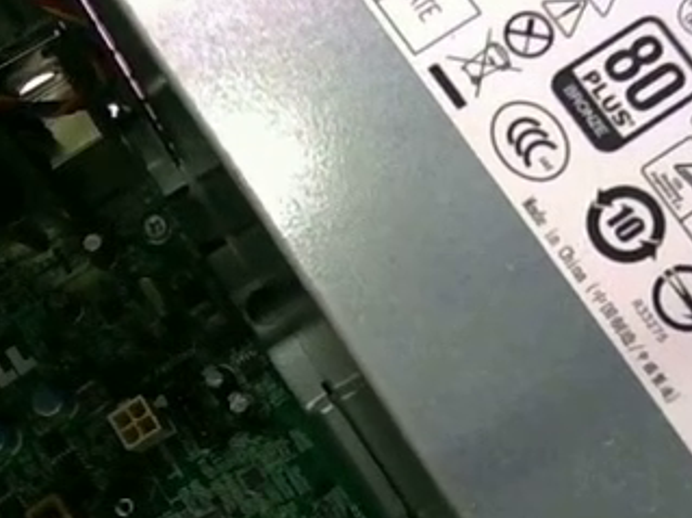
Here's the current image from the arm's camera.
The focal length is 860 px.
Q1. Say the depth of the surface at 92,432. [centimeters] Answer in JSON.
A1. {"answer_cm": 21.2}

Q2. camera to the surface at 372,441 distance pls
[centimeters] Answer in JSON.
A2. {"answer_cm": 21.4}

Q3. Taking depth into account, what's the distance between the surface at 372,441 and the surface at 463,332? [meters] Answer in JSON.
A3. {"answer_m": 0.146}

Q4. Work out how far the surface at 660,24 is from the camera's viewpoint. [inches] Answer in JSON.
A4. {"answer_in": 3.1}

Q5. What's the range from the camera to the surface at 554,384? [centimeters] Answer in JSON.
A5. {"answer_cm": 7.2}

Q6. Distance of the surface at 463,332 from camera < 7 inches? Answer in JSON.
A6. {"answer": true}

